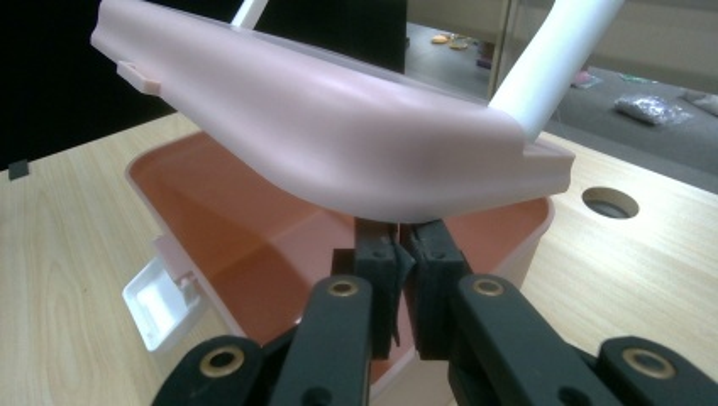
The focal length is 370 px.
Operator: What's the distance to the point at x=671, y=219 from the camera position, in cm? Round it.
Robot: The point at x=671, y=219 sits about 35 centimetres away.
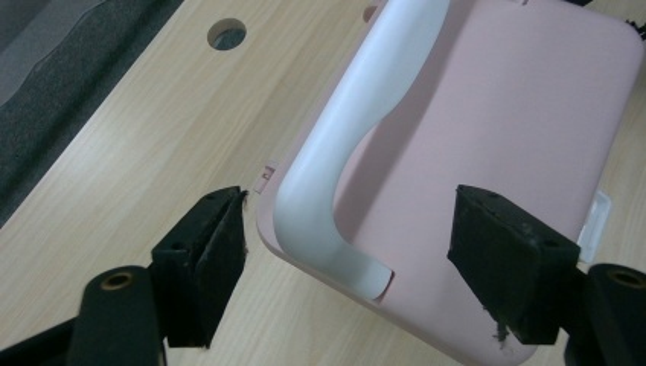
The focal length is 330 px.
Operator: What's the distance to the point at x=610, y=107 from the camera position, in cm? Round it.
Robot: The point at x=610, y=107 sits about 17 centimetres away.
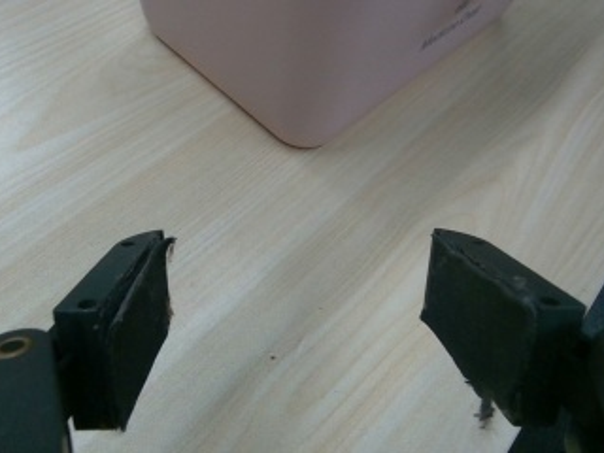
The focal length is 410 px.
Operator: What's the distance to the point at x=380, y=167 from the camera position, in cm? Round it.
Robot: The point at x=380, y=167 sits about 21 centimetres away.
